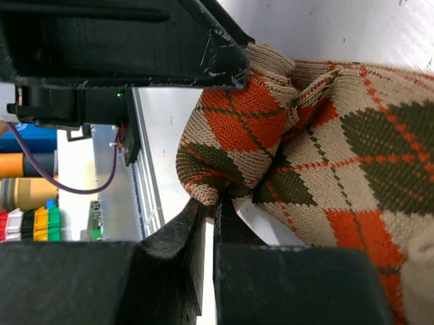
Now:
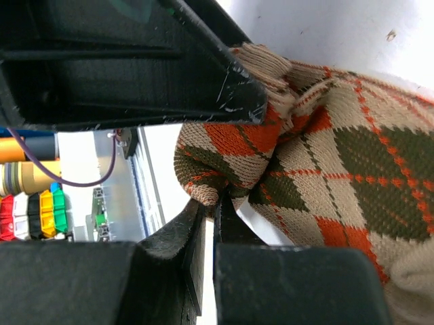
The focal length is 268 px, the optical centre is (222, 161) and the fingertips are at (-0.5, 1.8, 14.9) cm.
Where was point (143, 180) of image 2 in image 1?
[143, 186]
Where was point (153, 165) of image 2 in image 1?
[155, 170]
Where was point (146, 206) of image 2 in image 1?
[145, 213]
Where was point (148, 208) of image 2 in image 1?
[147, 215]
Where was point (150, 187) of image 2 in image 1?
[150, 193]
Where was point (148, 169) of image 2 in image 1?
[149, 175]
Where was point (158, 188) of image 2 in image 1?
[159, 193]
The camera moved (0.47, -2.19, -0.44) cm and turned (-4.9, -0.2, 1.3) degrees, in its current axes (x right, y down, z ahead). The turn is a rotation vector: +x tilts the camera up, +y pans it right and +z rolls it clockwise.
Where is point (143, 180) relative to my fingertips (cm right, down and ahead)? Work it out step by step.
In image 1: (143, 186)
Lens distortion: small
Corrected for the turn = (143, 186) rotated by (4.9, 0.2, -1.3) degrees = (145, 165)
Shift in y = 165 - 180 = -15 px
Pixels from centre = 165 - 161 = 4 px
Depth = (focal length * move down - pixels from centre * move ahead) / shift = (268 * (-2.19) - 4 * (-0.44)) / (-15) = (-586.92 - (-1.76)) / (-15) = -585.16 / (-15) = 39.0 cm
Right of the camera = (x - centre x) * depth / focal length = (143 - 222) * 39.0 / 268 = -11.5 cm
Down from the camera = (y - centre y) * depth / focal length = (180 - 161) * 39.0 / 268 = 2.8 cm
Offset = (right, down, depth) - fingertips = (-11.5, 2.8, 39.0) - (-0.5, 1.8, 14.9) = (-11.0, 1.0, 24.1) cm
Between the fingers? no
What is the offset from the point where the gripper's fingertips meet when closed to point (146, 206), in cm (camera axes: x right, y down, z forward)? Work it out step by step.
In image 1: (145, 213)
Lens distortion: small
Corrected for the turn = (145, 213) rotated by (4.9, 0.2, -1.3) degrees = (148, 191)
Shift in y = 191 - 206 = -15 px
Pixels from centre = 191 - 161 = 30 px
Depth = (focal length * move down - pixels from centre * move ahead) / shift = (268 * (-2.19) - 30 * (-0.44)) / (-15) = (-586.92 - (-13.2)) / (-15) = -573.72 / (-15) = 38.2 cm
Right of the camera ≈ -11.0 cm
Down from the camera ≈ 6.6 cm
Offset = (right, down, depth) - fingertips = (-11.0, 6.6, 38.2) - (-0.5, 1.8, 14.9) = (-10.5, 4.8, 23.3) cm
Between the fingers? no
